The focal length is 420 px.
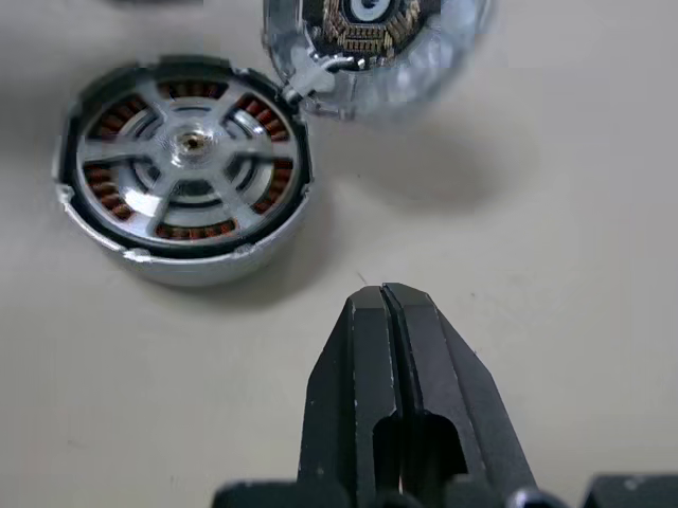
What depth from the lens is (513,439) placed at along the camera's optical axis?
6.1cm

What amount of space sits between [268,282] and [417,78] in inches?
3.79

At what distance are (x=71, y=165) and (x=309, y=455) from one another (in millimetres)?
150

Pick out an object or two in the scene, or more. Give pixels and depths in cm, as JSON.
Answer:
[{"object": "spoked rotor", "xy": [189, 143], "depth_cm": 16.4}, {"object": "motor housing", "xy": [181, 266], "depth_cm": 14.9}]

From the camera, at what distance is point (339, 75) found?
0.150 m

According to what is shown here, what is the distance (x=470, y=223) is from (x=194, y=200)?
0.406 feet

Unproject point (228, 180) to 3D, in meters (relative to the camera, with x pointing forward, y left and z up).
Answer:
(0.161, 0.041, 0.027)

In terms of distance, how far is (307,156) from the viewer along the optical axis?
0.562 feet

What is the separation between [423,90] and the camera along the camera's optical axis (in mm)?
151

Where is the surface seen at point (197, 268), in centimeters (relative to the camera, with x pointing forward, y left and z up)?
(15.0, 4.9, -0.7)

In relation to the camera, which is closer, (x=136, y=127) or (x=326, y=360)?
(x=326, y=360)

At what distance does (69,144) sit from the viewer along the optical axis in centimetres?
15.9

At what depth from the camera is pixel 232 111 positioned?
6.76 inches

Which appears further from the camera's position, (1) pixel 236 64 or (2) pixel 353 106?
(1) pixel 236 64

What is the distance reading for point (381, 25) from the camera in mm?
141

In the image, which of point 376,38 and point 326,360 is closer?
point 326,360

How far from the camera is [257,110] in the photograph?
0.566ft
